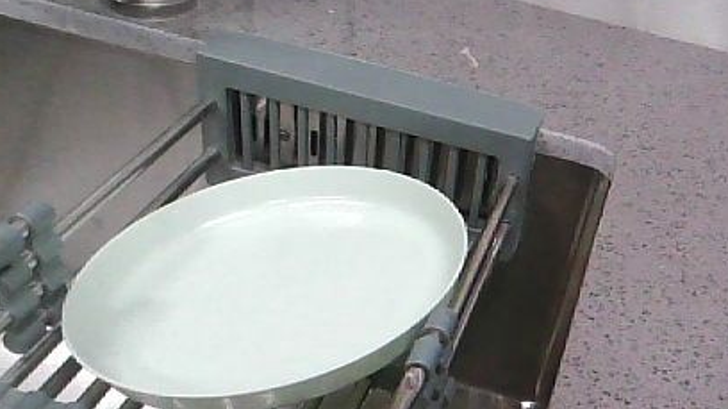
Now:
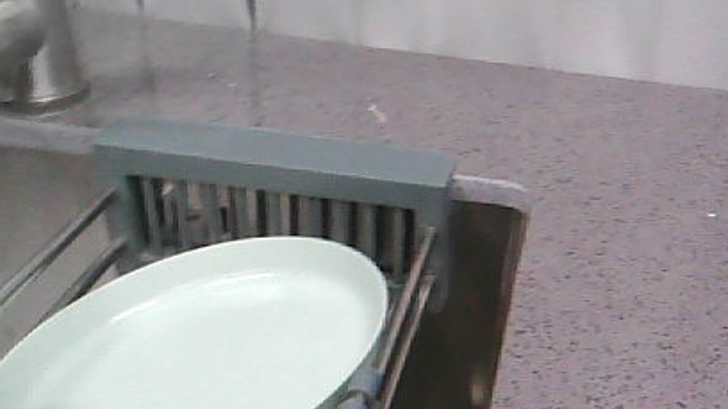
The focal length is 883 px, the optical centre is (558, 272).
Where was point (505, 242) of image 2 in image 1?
[582, 200]
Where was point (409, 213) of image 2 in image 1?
[492, 160]
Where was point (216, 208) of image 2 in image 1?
[307, 130]
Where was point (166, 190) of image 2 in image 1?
[260, 106]
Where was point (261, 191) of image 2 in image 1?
[351, 120]
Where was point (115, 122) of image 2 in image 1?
[219, 34]
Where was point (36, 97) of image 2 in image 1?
[145, 1]
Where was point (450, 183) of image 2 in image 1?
[536, 136]
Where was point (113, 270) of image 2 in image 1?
[204, 178]
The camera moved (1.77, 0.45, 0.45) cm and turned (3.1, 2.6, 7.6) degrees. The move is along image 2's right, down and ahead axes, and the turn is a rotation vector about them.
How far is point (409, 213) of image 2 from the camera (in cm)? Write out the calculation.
Same point in image 1: (492, 160)
Lens distortion: small
Corrected for the turn = (492, 160) rotated by (-3.1, -2.6, -7.6) degrees = (441, 220)
Parallax in x = 441 − 409 = 32 px
Pixels from centre = 441 − 558 = -117 px
Depth = (focal length × move right − pixels from centre × move ahead) / parallax = (883 × 1.77 − (-117) × 0.45) / 32 = (1562.91 − (-52.65)) / 32 = 1615.56 / 32 = 50.5 cm
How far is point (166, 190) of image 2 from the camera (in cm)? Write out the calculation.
Same point in image 1: (260, 106)
Lens distortion: small
Corrected for the turn = (260, 106) rotated by (-3.1, -2.6, -7.6) degrees = (201, 196)
Parallax in x = 201 − 166 = 35 px
Pixels from centre = 201 − 558 = -357 px
Depth = (focal length × move right − pixels from centre × move ahead) / parallax = (883 × 1.77 − (-357) × 0.45) / 35 = (1562.91 − (-160.65)) / 35 = 1723.56 / 35 = 49.2 cm
